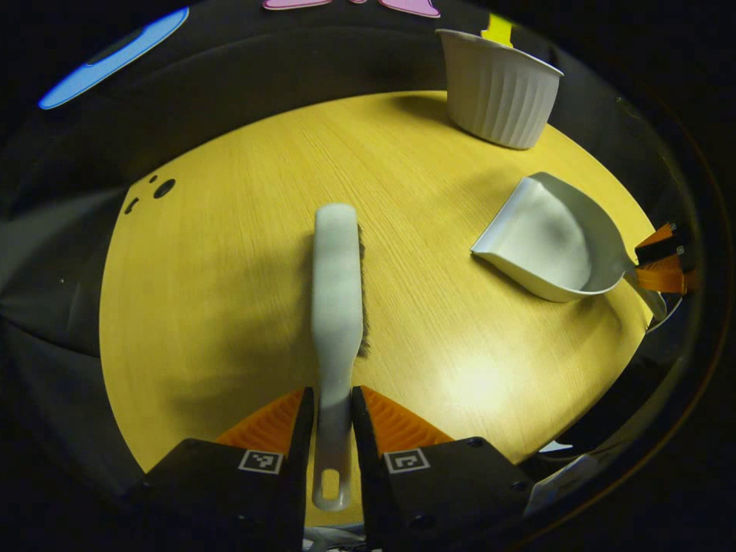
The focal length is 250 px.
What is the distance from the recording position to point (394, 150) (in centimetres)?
28.0

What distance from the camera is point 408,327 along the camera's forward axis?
18.6 cm

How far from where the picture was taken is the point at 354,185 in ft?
0.82

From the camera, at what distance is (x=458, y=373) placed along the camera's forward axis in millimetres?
169

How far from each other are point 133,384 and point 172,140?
44.1 cm

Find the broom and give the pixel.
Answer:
[336,283]

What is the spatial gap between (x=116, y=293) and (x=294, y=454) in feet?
1.11

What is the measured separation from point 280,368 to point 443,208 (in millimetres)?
228

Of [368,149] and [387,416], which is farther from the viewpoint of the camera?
[368,149]

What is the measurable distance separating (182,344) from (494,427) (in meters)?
0.29

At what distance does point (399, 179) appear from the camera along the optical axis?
0.837 feet

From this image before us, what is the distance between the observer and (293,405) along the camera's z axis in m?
0.11

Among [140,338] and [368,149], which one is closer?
[140,338]

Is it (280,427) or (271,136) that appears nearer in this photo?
(280,427)

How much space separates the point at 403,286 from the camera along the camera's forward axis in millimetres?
201

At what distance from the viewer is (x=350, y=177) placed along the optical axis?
257 millimetres

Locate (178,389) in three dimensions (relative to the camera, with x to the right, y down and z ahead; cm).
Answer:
(-17.3, 12.5, 15.5)

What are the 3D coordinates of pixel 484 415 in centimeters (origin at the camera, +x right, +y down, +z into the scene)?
(10.1, 12.5, 15.2)
